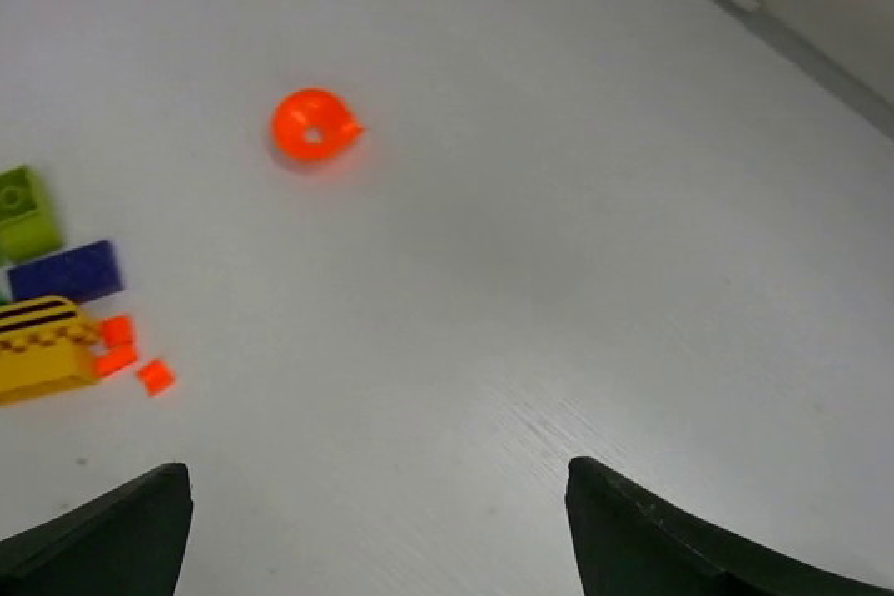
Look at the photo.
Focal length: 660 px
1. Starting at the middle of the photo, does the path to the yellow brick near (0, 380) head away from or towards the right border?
away from
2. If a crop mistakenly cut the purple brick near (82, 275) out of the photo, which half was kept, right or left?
right
